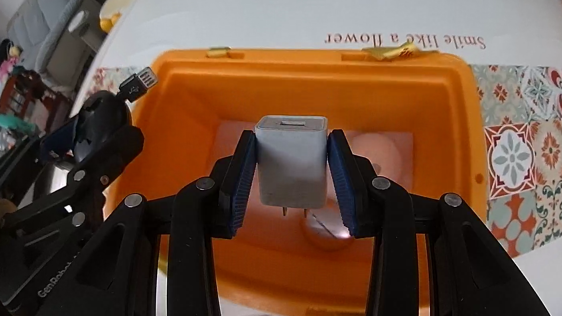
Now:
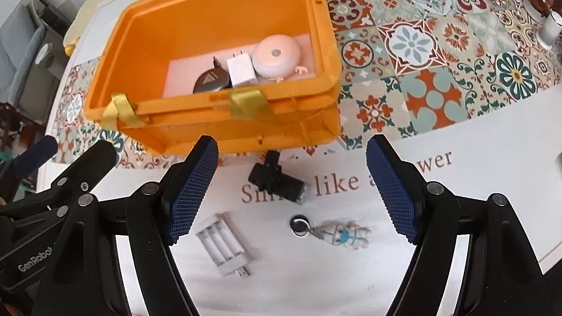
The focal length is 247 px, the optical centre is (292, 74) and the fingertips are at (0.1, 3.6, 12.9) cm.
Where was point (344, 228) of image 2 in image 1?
out of view
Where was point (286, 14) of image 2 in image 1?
[400, 113]
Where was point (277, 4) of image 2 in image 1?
[395, 104]
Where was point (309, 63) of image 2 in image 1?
[406, 179]
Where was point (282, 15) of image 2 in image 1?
[394, 113]
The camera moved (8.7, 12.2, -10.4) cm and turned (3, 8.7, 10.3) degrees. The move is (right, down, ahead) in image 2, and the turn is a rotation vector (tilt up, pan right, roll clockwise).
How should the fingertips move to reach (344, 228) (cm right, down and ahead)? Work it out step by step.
Same point in image 1: out of view, so can't triangulate
Depth by eye ≈ 22.5 cm
Right of the camera ≈ 5.6 cm
Down from the camera ≈ 16.6 cm
From the fingertips = (right, down, depth) - fingertips = (5.6, 16.6, 22.5) - (0.1, 3.6, 12.9) = (5.5, 13.0, 9.6) cm
Would the fingertips close on that exact spot? no
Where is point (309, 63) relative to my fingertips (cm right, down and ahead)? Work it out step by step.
Same point in image 1: (406, 179)
Lens distortion: too large to triangulate
Depth by eye ≈ 35.1 cm
Right of the camera = (x - centre x) × depth / focal length = (309 - 292) × 35.1 / 247 = 2.4 cm
Down from the camera = (y - centre y) × depth / focal length = (63 - 74) × 35.1 / 247 = -1.6 cm
From the fingertips = (right, down, depth) - fingertips = (2.4, -1.6, 35.1) - (0.1, 3.6, 12.9) = (2.3, -5.2, 22.2) cm
Would the fingertips close on that exact spot? no
